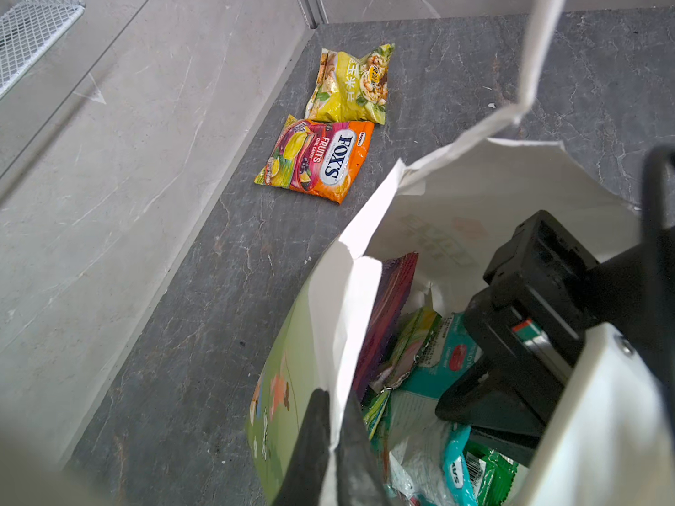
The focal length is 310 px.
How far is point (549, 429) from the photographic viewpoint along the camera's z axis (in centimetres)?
8.2

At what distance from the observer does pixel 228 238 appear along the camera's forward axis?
18.98 inches

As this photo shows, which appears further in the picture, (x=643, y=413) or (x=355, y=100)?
(x=355, y=100)

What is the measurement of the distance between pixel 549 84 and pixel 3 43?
23.88 inches

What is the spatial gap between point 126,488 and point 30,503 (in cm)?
15.3

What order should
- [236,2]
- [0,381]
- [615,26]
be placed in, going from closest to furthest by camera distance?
[0,381] < [615,26] < [236,2]

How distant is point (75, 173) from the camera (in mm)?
370

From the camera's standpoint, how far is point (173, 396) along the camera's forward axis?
410mm

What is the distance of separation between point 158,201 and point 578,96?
0.606 m

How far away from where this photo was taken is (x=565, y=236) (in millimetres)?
120

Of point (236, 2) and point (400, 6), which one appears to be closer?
point (236, 2)

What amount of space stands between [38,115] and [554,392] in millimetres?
496

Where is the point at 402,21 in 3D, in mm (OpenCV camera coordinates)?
(122, -408, 558)

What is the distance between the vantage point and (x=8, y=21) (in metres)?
0.270

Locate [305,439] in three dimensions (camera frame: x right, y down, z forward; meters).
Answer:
(-0.008, 0.040, 0.073)

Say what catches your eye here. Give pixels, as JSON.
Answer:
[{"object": "paper bag", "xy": [455, 196]}]

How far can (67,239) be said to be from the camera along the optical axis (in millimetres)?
381

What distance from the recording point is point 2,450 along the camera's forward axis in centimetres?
38.1
